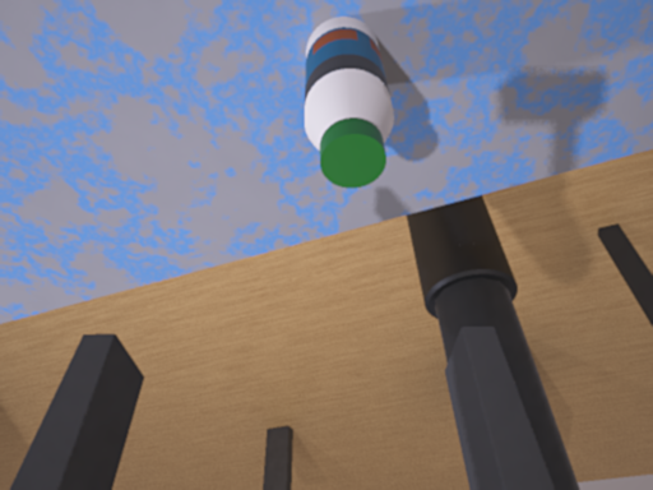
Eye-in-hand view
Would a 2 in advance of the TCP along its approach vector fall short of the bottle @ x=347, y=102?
Yes.
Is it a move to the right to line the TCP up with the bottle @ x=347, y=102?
Yes.
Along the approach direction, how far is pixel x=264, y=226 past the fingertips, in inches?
8.4
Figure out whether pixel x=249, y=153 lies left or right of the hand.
left
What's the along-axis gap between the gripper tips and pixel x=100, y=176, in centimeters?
21.1
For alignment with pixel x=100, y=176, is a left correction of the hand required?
Yes.
